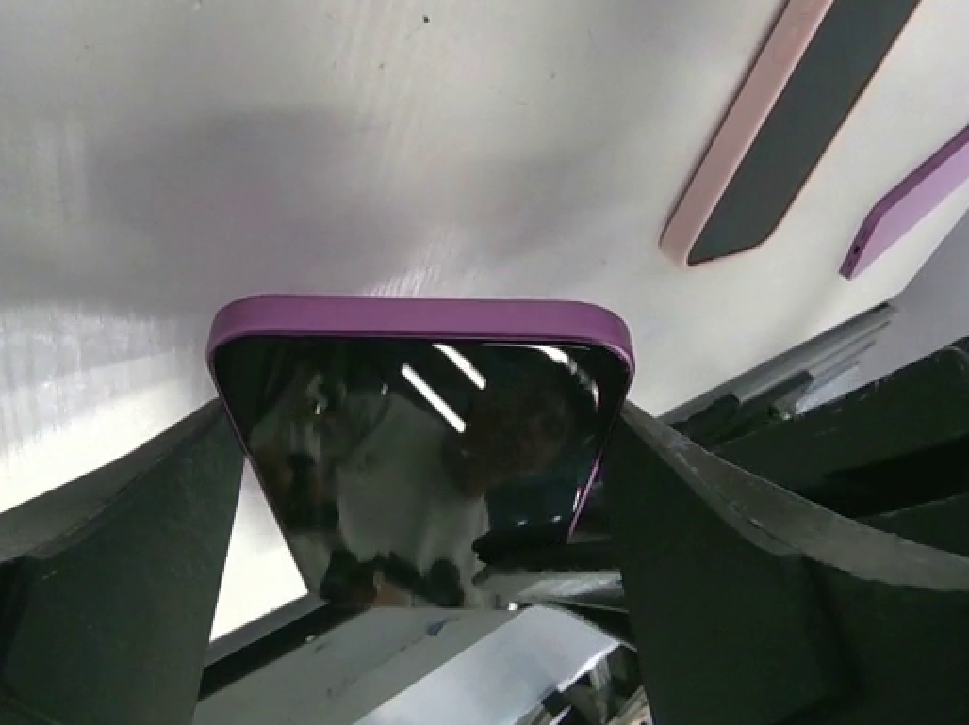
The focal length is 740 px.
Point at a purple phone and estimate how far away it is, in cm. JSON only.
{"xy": [411, 428], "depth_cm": 13.3}
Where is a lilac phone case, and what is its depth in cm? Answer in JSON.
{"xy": [909, 202], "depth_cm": 46.3}
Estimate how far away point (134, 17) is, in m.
0.107
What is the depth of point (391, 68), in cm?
14.2
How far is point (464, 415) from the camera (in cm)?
12.9
